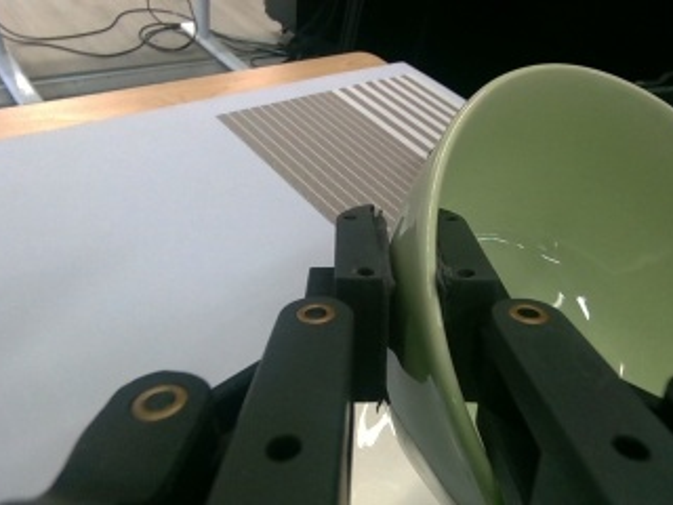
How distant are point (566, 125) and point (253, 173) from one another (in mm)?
313

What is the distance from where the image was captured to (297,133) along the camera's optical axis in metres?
0.459

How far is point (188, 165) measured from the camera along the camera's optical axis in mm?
394

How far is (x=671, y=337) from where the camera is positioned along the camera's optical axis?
5.39 inches

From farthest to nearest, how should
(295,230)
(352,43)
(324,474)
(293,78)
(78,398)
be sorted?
(352,43)
(293,78)
(295,230)
(78,398)
(324,474)

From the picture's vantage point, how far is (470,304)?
0.242ft

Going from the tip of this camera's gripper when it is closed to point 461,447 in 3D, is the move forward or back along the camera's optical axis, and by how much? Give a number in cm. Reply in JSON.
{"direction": "back", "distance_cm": 3.9}

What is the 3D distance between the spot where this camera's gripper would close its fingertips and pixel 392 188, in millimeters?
320

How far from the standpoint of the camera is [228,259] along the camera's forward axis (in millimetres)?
327

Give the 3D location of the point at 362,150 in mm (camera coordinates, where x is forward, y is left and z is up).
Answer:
(458, -27, 102)

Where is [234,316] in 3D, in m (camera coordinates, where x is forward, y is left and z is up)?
(0.294, 0.064, -0.041)

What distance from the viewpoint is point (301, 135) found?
0.456m

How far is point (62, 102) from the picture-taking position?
46.0cm

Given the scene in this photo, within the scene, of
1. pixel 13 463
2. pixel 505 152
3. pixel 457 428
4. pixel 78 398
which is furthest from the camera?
pixel 78 398

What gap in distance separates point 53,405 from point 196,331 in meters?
0.078

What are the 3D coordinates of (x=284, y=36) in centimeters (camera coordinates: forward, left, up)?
(225.3, 24.9, 105.8)

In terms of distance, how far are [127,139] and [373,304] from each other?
15.26 inches

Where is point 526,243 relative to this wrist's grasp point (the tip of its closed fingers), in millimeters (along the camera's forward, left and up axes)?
(46, -54, -1)

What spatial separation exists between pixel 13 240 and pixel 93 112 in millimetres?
190

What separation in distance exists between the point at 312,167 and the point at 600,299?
1.017 ft

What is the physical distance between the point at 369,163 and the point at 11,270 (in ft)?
0.963

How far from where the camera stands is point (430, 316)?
0.241 feet

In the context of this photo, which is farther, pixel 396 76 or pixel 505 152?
pixel 396 76

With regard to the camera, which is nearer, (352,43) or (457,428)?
(457,428)

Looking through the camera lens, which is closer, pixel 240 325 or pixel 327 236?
pixel 240 325

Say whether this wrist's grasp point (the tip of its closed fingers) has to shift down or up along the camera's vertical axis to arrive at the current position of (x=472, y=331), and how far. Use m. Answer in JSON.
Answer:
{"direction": "down", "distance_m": 0.018}

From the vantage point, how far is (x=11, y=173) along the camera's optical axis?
1.153ft
